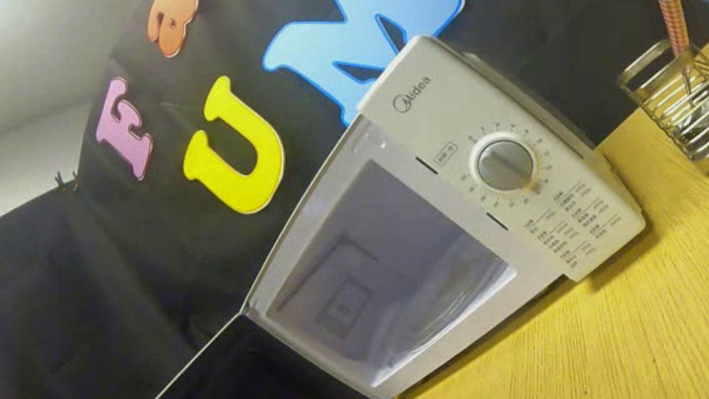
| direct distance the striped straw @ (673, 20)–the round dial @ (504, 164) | 0.165 m |
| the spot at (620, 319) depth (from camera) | 0.223 m |
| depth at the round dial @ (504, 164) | 0.263 m |
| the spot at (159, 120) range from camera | 1.041 m |
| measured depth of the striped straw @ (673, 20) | 0.178 m |
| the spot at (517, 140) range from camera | 0.254 m |
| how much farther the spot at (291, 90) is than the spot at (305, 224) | 0.441 m |
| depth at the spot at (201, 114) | 0.964 m |
